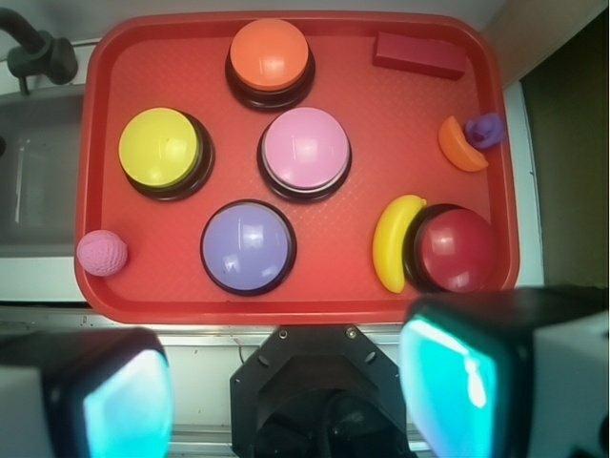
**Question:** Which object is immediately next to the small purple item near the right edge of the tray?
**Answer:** A small orange wedge-shaped piece is next to the small purple item.

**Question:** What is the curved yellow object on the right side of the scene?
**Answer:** A toy banana.

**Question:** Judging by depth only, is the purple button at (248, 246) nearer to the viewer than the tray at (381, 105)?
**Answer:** yes

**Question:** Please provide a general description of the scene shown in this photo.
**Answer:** A red tray holding several round, dome-topped buttons of various colours and a few small toy-like items is seen from above. Part of a sink with a dark tap is visible at the left. Parts of a gripper with glowing cyan surfaces appear along the lower edge.

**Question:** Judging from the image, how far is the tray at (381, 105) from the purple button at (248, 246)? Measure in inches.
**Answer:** 7.5 in

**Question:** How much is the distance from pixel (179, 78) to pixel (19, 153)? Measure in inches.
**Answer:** 7.2 in

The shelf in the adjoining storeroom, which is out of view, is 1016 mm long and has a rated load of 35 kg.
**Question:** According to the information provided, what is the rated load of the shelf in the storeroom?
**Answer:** The rated load of the shelf is 35 kg.

